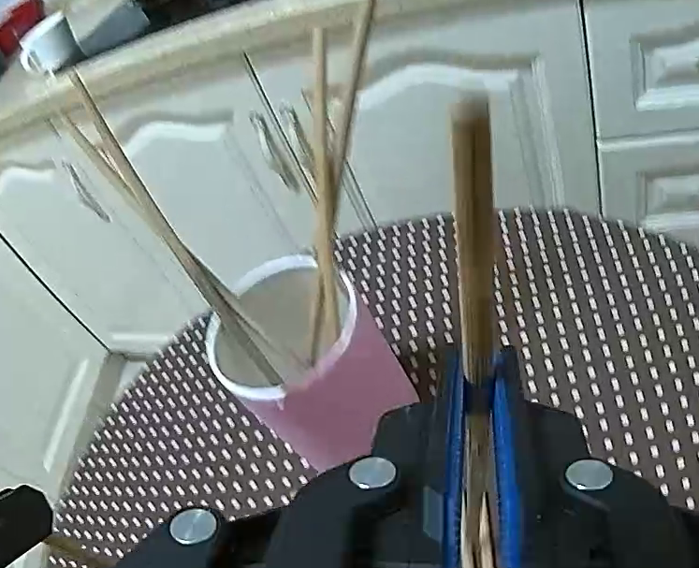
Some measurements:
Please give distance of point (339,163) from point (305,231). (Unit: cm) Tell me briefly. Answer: Around 64.9 centimeters.
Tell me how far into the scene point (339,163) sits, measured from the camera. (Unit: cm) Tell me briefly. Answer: Close to 26.2 centimeters.
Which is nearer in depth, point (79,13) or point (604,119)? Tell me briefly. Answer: Point (604,119), I think.
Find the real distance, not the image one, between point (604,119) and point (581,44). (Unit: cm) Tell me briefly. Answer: My estimate is 11.2 centimeters.
